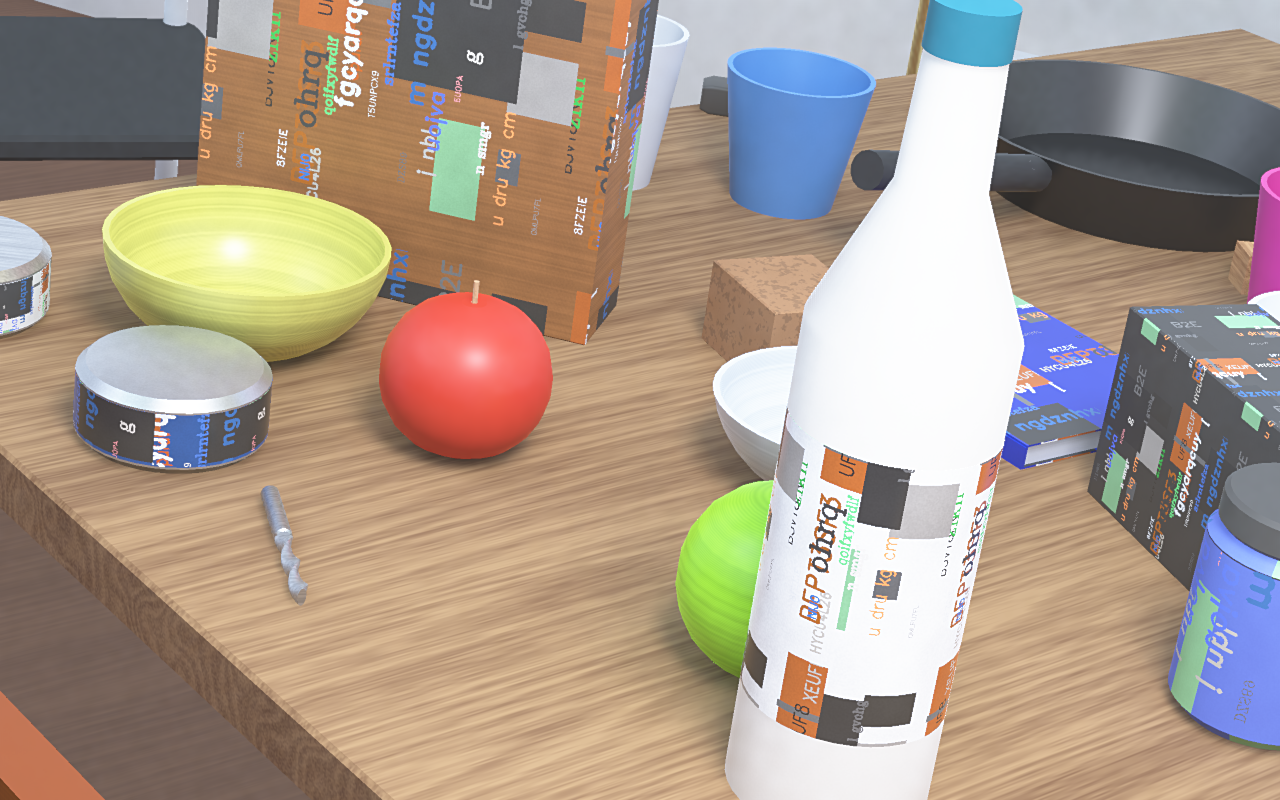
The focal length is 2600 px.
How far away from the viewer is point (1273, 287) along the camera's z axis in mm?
1327

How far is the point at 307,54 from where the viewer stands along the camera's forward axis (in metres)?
1.275

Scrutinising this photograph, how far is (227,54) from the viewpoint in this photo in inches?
50.66

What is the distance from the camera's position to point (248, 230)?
50.86 inches

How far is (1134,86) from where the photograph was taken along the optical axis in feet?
5.591

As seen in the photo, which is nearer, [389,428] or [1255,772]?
[1255,772]

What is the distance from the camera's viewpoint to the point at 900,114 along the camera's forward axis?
5.568 feet

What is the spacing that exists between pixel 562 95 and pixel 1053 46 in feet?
9.207

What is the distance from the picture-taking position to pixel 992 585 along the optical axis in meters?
1.123

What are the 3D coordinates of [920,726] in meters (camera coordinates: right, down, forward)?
(0.099, 0.116, 0.922)

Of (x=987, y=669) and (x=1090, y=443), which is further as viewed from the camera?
(x=1090, y=443)

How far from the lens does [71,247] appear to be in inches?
52.01

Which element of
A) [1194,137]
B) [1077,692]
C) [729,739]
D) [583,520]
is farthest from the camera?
[1194,137]

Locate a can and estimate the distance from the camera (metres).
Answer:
(172, 399), 1.101 metres

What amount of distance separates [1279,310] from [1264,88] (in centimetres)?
63.1

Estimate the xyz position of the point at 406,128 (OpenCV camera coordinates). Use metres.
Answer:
(-0.115, -0.133, 1.276)

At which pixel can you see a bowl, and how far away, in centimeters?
[247, 260], 129.0 centimeters

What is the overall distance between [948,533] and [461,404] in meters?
0.304

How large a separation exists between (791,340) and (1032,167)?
302mm
